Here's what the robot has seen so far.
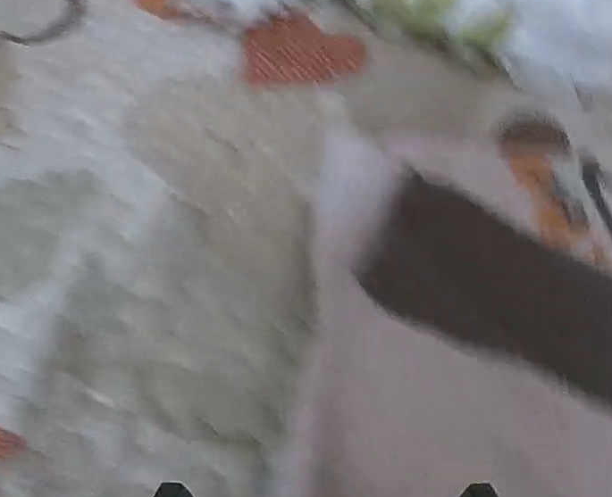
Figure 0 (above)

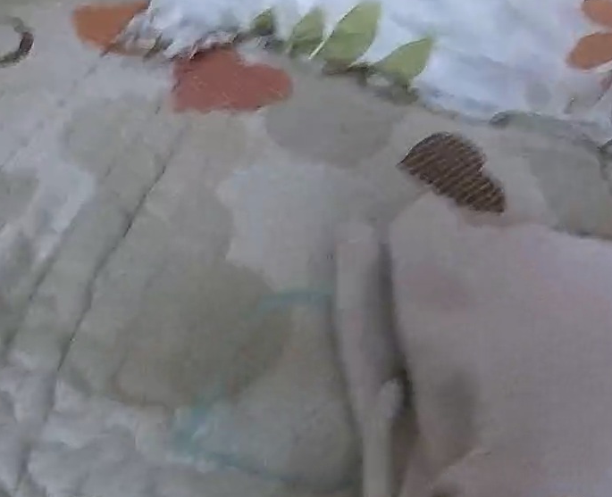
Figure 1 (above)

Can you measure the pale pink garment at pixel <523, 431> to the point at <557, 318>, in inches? I'd say 2.8 inches.
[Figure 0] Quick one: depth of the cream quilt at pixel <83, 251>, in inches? Close to 8.1 inches.
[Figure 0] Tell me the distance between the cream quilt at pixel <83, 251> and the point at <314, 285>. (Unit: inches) Best guess: 3.7 inches.
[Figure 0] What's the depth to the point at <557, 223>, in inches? 10.6 inches.
